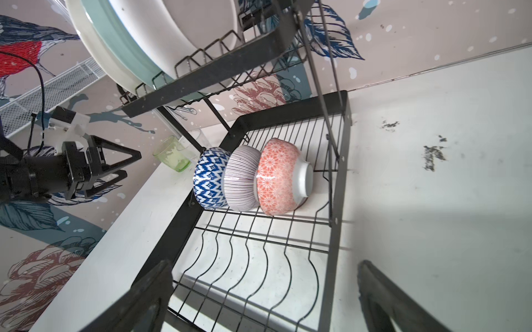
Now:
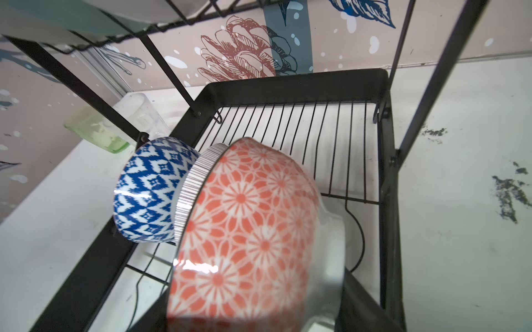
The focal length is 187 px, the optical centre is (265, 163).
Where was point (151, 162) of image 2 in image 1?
[210, 157]
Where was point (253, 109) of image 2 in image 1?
[268, 129]
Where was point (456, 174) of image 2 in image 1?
[400, 149]
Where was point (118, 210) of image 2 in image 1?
[195, 183]
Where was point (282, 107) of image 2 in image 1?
[287, 124]
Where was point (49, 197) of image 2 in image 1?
[141, 204]
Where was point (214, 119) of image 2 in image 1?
[243, 139]
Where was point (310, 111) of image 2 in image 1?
[305, 124]
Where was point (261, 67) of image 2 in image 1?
[276, 101]
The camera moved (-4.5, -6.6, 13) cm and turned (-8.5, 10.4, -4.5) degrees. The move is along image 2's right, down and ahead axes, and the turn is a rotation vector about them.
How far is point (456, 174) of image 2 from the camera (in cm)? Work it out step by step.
Same point in image 1: (400, 149)
Lens distortion: small
With the camera's turn undone = (400, 149) rotated by (8.5, -10.4, 4.5) degrees = (357, 132)
Parallax in x = 357 - 456 = -99 px
Pixels from centre = 357 - 265 = 92 px
Depth = (focal length * move right - pixels from centre * move ahead) / parallax = (187 * (-4.5) - 92 * 13) / (-99) = (-841.5 - 1196) / (-99) = -2037.5 / (-99) = 20.6 cm
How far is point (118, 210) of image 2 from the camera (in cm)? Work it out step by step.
Same point in image 1: (195, 183)
Lens distortion: small
With the camera's turn undone = (195, 183) rotated by (8.5, -10.4, 4.5) degrees = (153, 148)
Parallax in y = 148 - 210 = -62 px
Pixels from centre = 148 - 163 = -15 px
Depth = (focal length * move down - pixels from centre * move ahead) / parallax = (187 * (-6.6) - (-15) * 13) / (-62) = (-1234.2 - (-195)) / (-62) = -1039.2 / (-62) = 16.8 cm
